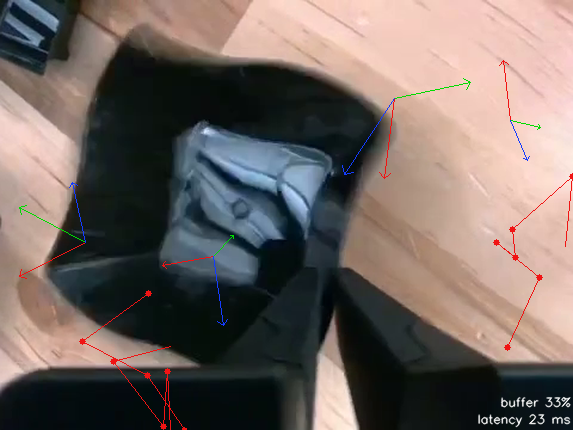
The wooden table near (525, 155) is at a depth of 115 millimetres.
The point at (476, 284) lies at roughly 120 millimetres from the camera.
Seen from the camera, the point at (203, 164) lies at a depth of 131 millimetres.
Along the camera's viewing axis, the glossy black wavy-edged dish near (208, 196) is 130 millimetres out.
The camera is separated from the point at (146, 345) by 153 millimetres.
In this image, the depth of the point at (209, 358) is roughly 132 millimetres.
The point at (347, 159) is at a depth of 122 millimetres.
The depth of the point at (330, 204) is 122 millimetres.
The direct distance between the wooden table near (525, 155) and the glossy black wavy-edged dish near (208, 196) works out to 101 millimetres.
